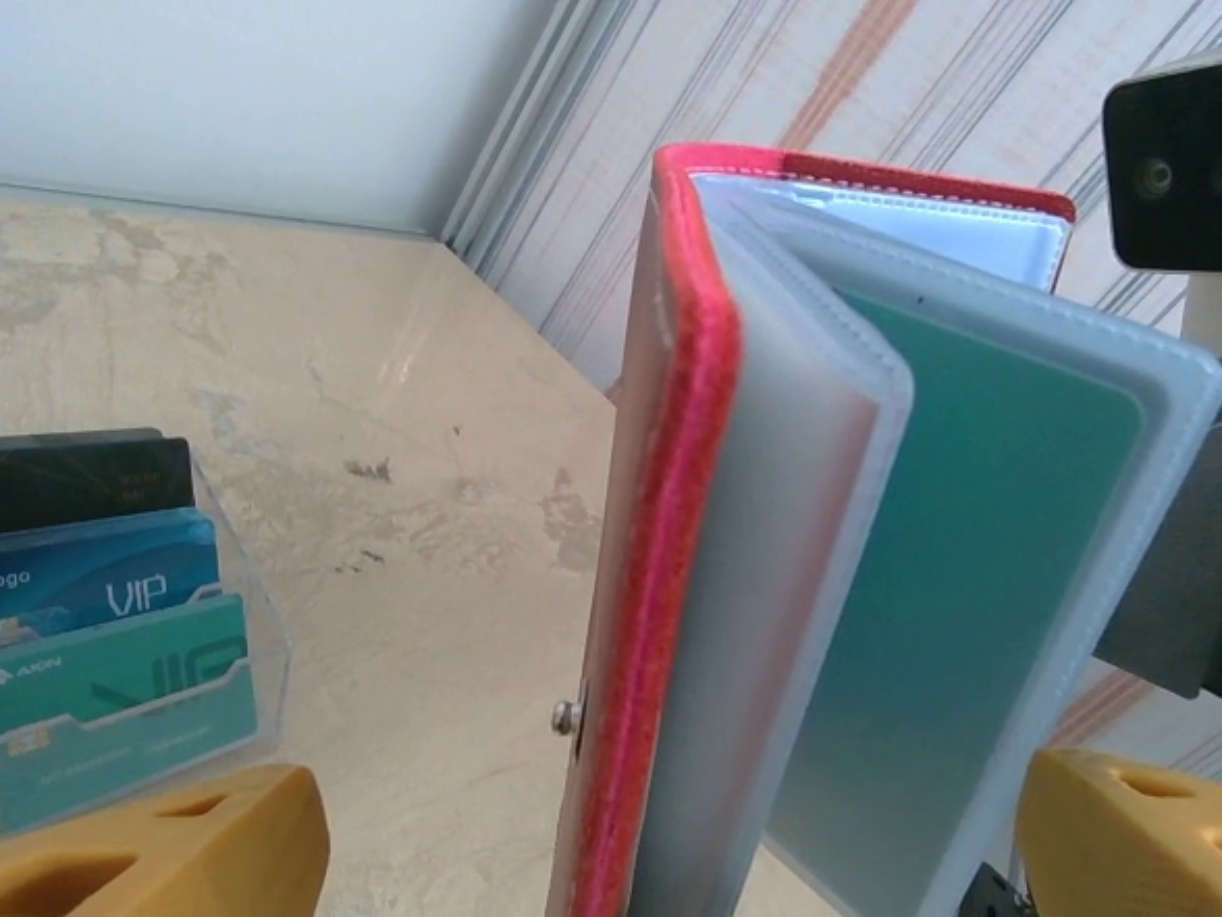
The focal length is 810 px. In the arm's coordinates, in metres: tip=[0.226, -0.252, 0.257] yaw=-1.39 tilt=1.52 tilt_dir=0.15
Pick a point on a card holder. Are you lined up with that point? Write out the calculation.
Card holder: at (666, 520)
Going straight down, the gripper lands: below the image
Gap right in the image ~ -0.025 m
Gap up in the image ~ -0.017 m, after correcting for the viewing angle (in raw pixels, the point is above the landing spot)
Image right, in the arm's axes = (cos(yaw), sin(yaw)) = (cos(-1.39), sin(-1.39)) = (0.180, -0.984)
Image up, in the arm's axes = (-sin(yaw), cos(yaw)) = (0.984, 0.180)
Move = gap right * image right + gap up * image up = -0.025 * (0.180, -0.984) + (-0.017) * (0.984, 0.180) = (-0.021, 0.022) m
Goal = tip + move = (0.226, -0.252) + (-0.021, 0.022) = (0.205, -0.230) m
Distance to move = sqrt((-0.021)**2 + 0.022**2) = 0.030 m
Lined up (within 0.02 m)? 0.030 >= 0.02, so no
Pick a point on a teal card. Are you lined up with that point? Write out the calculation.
Teal card: at (977, 604)
Going straight down, the gripper lands: below the image
Gap right in the image ~ 0.016 m
Gap up in the image ~ 0.005 m
Image right, in the arm's axes = (cos(yaw), sin(yaw)) = (cos(-1.39), sin(-1.39)) = (0.180, -0.984)
Image up, in the arm's axes = (-sin(yaw), cos(yaw)) = (0.984, 0.180)
Move = gap right * image right + gap up * image up = 0.016 * (0.180, -0.984) + 0.005 * (0.984, 0.180) = (0.008, -0.015) m
Goal = tip + move = (0.226, -0.252) + (0.008, -0.015) = (0.234, -0.267) m
Distance to move = sqrt(0.008**2 + (-0.015)**2) = 0.017 m
Lined up (within 0.02 m)? 0.017 < 0.02, so yes
